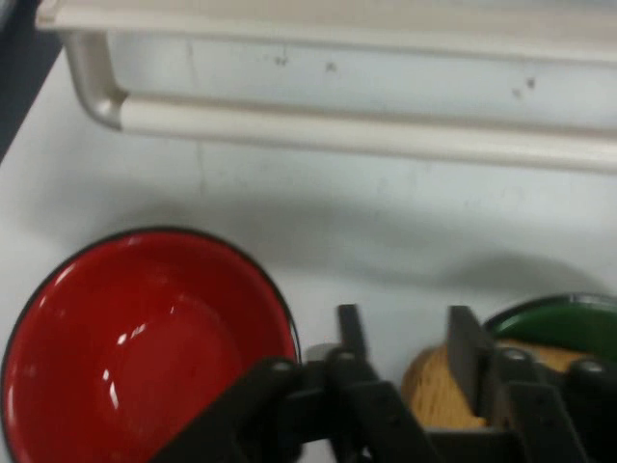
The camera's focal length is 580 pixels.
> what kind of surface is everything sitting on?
a flat, whitish surface with some marks
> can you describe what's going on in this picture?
a shiny red bowl with a black rim sits on the left, and part of a green one shows on the right with a tan object by it. a pale metal bar runs across the top over a light, slightly marked surface. the dark gripper fingers poke in from the bottom.
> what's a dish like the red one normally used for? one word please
serving
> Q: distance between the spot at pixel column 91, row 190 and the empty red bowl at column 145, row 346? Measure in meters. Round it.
0.11
